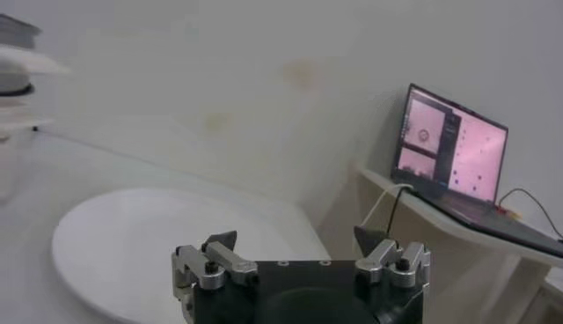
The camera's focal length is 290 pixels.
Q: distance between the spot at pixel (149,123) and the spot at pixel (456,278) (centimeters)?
Around 103.9 cm, point to point.
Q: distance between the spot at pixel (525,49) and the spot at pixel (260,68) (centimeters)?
Around 77.6 cm, point to point.
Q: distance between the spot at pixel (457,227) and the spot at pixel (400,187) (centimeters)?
Around 16.6 cm, point to point.
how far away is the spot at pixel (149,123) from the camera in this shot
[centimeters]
That's 66.6 cm.
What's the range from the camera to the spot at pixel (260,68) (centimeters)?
Somewhere near 69.0 cm.
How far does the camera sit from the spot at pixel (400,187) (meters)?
Close to 0.628 m.
